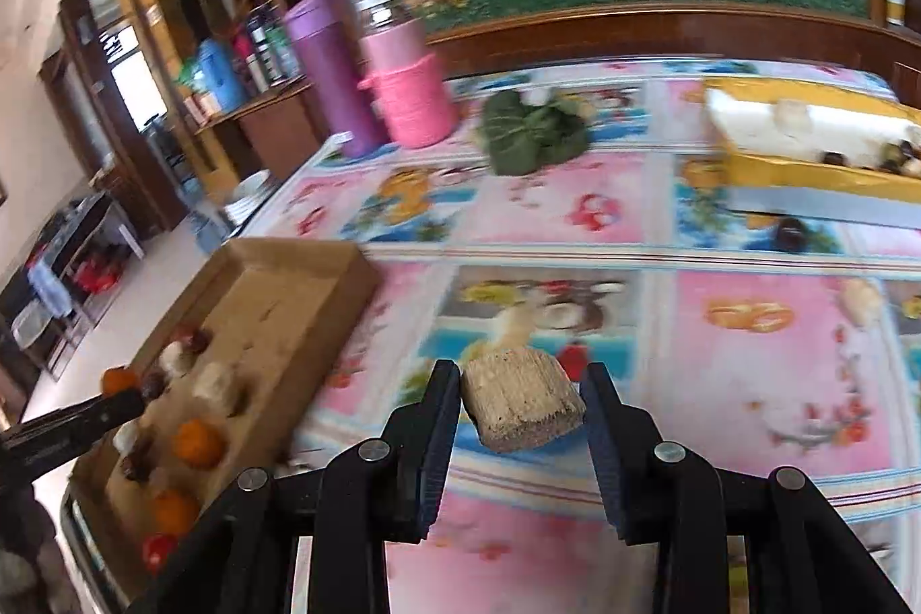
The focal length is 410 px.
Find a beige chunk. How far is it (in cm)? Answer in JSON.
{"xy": [520, 399], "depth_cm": 10.9}
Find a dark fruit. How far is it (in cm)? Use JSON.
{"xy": [790, 238], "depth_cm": 22.1}
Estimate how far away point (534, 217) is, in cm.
31.1
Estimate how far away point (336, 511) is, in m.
0.059
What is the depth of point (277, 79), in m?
1.467
